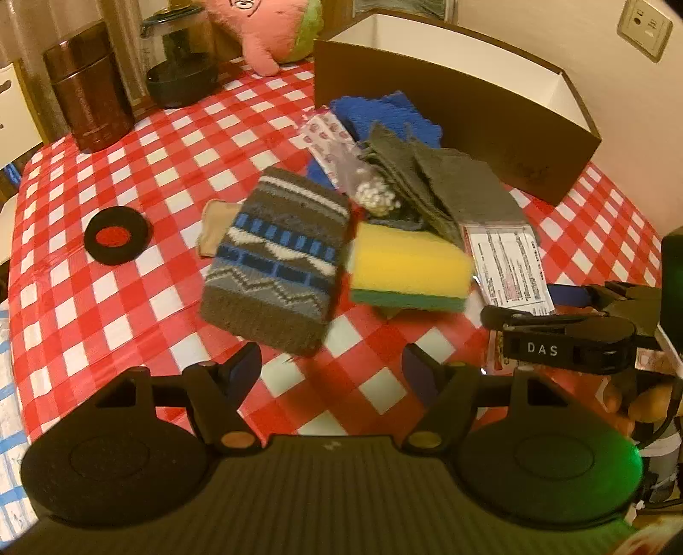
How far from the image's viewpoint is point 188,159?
1.134 ft

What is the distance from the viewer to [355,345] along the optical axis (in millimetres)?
241

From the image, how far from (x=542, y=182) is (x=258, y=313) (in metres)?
0.343

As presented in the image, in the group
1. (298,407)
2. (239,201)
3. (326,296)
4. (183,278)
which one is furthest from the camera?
(239,201)

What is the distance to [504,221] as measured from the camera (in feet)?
0.888

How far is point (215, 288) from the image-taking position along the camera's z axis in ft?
0.704

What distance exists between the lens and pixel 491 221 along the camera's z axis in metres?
0.262

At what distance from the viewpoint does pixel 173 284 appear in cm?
25.8

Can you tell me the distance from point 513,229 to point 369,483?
0.940 feet

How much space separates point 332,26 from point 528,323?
69.5 centimetres

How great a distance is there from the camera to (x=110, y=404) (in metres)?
0.068

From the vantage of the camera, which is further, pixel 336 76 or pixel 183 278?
pixel 336 76

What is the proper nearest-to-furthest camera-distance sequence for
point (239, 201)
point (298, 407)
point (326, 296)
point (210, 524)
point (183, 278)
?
point (210, 524) → point (298, 407) → point (326, 296) → point (183, 278) → point (239, 201)

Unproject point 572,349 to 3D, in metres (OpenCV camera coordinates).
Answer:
(0.135, 0.043, 0.140)

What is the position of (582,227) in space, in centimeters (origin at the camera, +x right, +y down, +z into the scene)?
(31.6, -5.8, 31.2)

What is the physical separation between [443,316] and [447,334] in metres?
0.016

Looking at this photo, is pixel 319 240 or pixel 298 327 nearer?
pixel 298 327

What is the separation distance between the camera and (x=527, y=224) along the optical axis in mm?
283

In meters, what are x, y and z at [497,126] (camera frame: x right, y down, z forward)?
(0.176, -0.156, 0.284)

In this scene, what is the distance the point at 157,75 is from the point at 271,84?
0.184 m

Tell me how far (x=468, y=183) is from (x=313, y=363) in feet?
0.732

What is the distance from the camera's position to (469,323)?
25.0 centimetres
